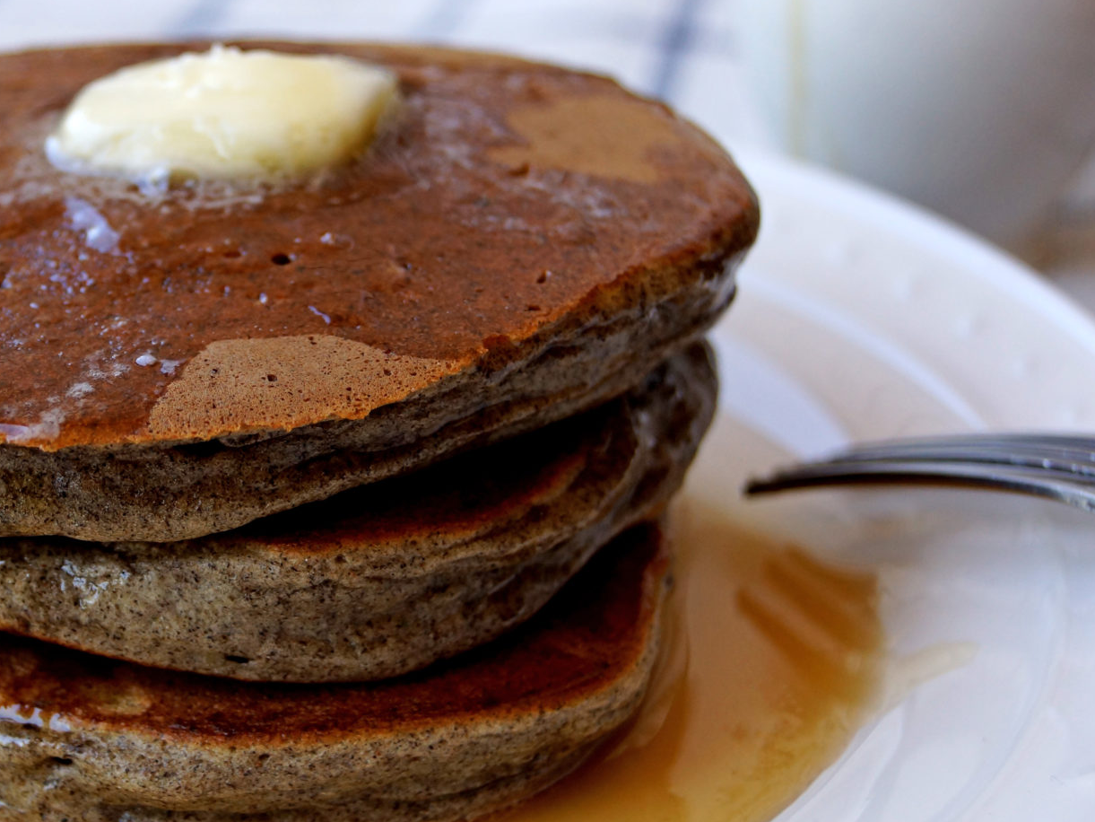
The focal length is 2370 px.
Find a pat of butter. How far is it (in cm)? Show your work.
Location: (221, 115)
Endpoints: (49, 141), (390, 100)
Size in the image = sqrt((390 - 49)^2 + (141 - 100)^2) = 343 px
Real size: about 3.9 cm
Depth = focal length * real size / size in the image = 2370 * 3.9 / 343 = 26.9 cm
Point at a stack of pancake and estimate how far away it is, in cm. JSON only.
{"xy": [209, 447], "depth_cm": 23.2}
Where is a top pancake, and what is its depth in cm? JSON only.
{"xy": [192, 257], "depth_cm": 25.1}
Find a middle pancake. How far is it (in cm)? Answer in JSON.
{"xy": [273, 564], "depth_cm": 23.9}
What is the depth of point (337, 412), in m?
0.230
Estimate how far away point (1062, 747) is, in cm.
24.1
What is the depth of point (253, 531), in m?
0.241
